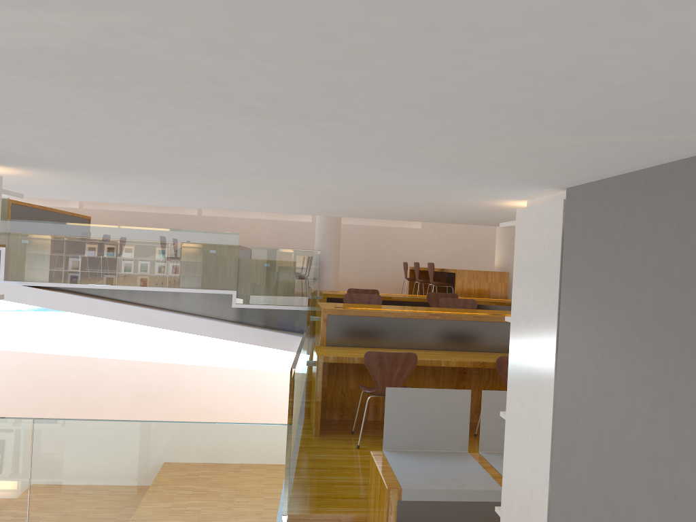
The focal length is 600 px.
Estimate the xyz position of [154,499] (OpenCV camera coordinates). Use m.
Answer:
(-0.94, 1.16, 2.93)

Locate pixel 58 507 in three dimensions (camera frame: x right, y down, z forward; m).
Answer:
(-1.38, 1.18, 2.88)

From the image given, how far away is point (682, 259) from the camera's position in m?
1.17

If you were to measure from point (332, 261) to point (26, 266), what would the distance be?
449 centimetres

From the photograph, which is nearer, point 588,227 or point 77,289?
point 588,227

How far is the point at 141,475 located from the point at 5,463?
24.6 inches

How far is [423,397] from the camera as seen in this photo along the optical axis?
125 inches

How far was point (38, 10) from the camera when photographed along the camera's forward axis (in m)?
0.61

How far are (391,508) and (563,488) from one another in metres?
1.20

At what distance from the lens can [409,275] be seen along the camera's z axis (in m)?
11.5

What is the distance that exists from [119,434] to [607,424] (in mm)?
2320

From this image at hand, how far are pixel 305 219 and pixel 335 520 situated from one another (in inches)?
362

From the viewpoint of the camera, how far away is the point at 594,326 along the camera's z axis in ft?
4.87

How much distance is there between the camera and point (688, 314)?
1144 mm

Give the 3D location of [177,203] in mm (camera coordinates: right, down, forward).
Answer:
(-811, -274, 2871)

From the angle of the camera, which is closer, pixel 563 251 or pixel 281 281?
pixel 563 251

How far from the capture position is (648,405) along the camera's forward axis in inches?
49.3

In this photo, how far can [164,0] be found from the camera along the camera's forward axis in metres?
0.57

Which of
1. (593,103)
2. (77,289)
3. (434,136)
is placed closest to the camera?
(593,103)

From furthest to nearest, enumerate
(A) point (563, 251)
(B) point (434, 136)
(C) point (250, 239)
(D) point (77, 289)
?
(C) point (250, 239), (D) point (77, 289), (A) point (563, 251), (B) point (434, 136)

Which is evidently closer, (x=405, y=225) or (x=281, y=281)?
(x=281, y=281)

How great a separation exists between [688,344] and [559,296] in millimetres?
558

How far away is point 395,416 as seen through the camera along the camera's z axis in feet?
10.4
